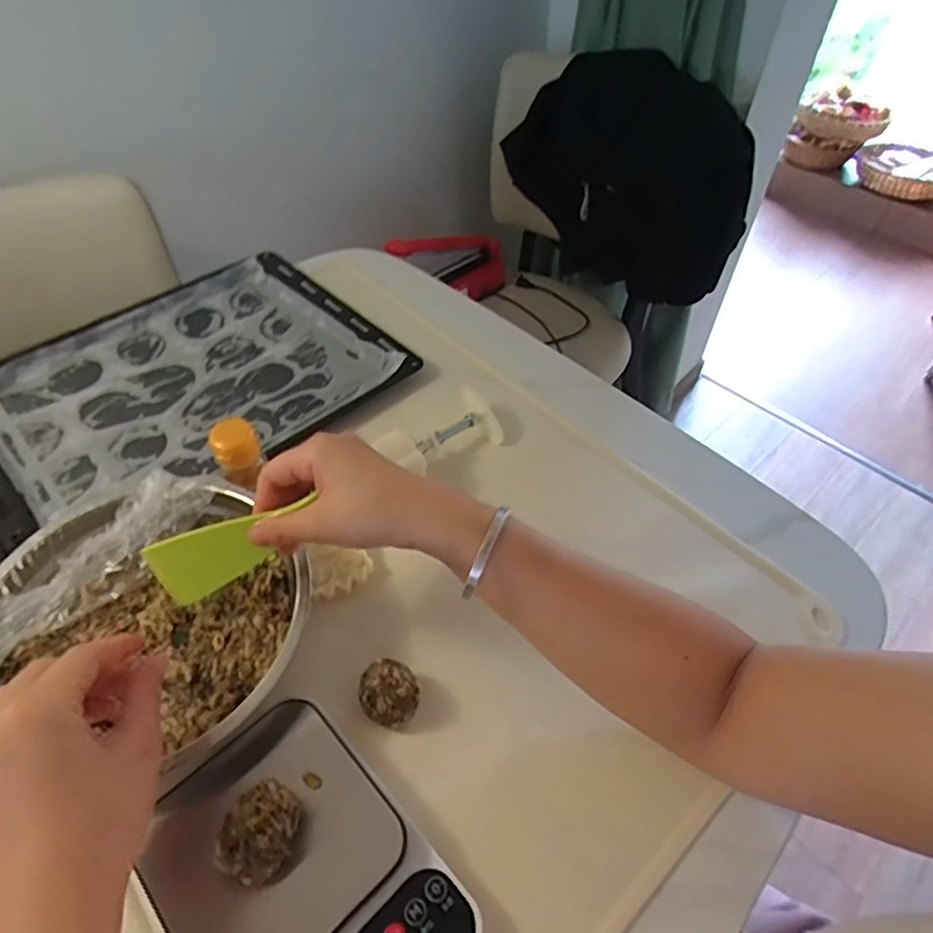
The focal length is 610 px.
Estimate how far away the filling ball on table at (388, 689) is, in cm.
41.7
